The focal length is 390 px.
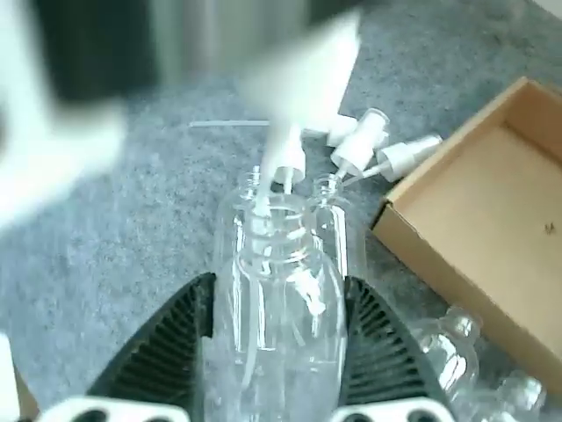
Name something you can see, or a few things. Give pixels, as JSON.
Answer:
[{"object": "clear bottle", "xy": [277, 321]}]

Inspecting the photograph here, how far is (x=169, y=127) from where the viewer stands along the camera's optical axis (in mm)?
280

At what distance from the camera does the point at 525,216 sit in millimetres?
266

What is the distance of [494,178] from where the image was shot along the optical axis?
279 mm

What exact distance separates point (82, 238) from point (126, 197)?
3.5 cm

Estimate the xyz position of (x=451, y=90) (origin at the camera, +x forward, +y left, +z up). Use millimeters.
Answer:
(316, -127, 96)

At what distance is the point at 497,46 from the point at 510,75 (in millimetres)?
34

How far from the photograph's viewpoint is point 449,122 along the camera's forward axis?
30.1cm

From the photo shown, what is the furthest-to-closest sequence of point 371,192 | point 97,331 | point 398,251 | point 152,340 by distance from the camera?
point 371,192
point 398,251
point 97,331
point 152,340

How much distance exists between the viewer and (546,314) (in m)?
0.23

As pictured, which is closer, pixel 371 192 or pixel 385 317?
pixel 385 317

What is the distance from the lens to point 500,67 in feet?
1.09

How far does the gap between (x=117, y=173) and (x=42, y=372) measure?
4.81 inches

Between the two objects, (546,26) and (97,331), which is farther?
(546,26)

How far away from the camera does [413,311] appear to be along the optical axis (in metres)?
0.23

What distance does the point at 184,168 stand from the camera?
0.871 feet

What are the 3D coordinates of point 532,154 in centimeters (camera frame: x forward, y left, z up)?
(29.0, -17.6, 4.2)

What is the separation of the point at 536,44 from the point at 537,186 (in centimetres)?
15.7
